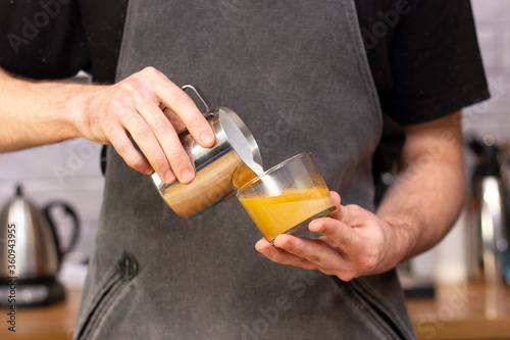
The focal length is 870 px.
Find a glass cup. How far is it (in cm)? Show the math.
Pixel: (287, 197)
Edges: (249, 214), (323, 180)
Size in the image = √((323 − 249)² + (214 − 180)²) = 81 px
Physical size ≈ 8.4 cm
Distance = focal length × physical size ÷ size in the image = 870 × 8.4 ÷ 81 = 90.2 cm
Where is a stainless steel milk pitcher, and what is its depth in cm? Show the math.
Pixel: (213, 163)
Edges: (182, 216), (240, 118)
Size in the image = √((240 − 182)² + (216 − 118)²) = 114 px
Physical size ≈ 11.8 cm
Distance = focal length × physical size ÷ size in the image = 870 × 11.8 ÷ 114 = 90.1 cm
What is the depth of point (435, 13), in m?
1.159
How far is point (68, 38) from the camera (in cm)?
109.1
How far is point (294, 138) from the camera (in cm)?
105.5
